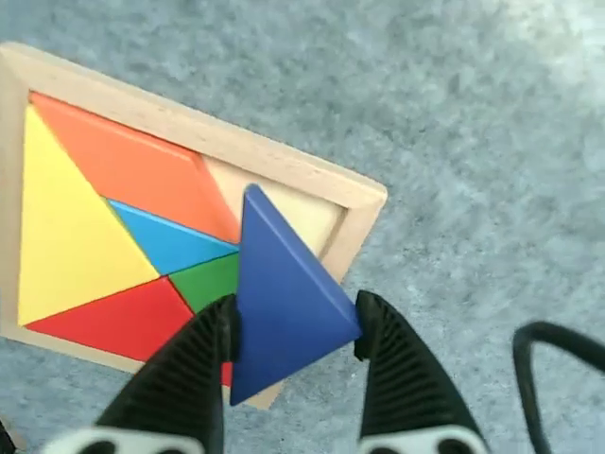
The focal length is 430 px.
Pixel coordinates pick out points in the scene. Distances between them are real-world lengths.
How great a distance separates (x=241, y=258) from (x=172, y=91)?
58 mm

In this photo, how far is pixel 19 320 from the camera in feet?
0.554

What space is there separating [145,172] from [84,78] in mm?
31

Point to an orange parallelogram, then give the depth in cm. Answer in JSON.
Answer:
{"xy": [143, 161], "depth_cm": 13.4}

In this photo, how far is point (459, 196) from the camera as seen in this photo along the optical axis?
0.148 m

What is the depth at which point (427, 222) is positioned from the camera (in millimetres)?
154

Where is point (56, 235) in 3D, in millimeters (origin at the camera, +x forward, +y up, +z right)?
(149, -3, -89)

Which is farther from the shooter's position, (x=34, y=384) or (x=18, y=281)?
(x=34, y=384)

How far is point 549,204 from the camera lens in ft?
0.486

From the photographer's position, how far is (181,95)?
0.434 feet

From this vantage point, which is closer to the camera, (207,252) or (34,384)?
(207,252)

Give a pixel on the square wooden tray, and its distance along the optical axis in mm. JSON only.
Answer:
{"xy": [285, 165], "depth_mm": 135}

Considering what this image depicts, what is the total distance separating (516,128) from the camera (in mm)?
135

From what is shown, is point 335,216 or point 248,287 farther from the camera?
point 335,216

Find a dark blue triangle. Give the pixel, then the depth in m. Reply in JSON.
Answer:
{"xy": [285, 294], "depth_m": 0.116}

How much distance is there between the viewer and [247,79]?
0.424 ft

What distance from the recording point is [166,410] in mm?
81

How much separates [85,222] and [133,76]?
53mm

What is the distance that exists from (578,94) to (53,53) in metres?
0.157

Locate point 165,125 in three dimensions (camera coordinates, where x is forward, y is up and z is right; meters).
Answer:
(0.128, 0.031, -0.044)
